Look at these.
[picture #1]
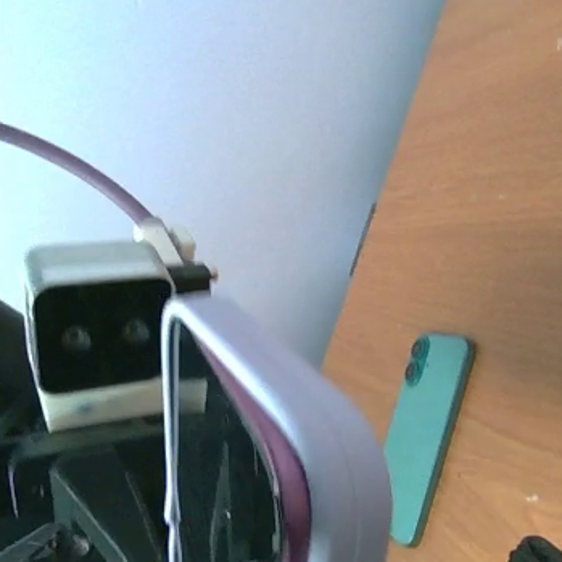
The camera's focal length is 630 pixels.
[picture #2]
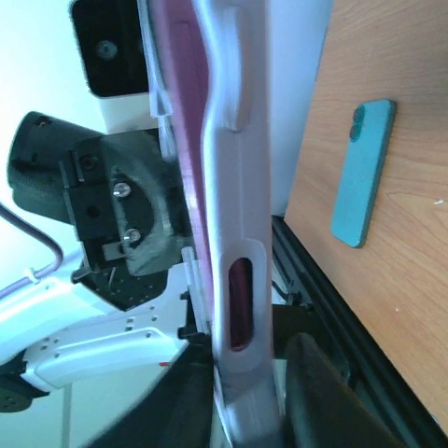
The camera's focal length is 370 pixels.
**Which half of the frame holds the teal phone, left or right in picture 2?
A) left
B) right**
B) right

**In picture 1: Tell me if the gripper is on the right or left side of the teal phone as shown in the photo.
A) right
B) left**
B) left

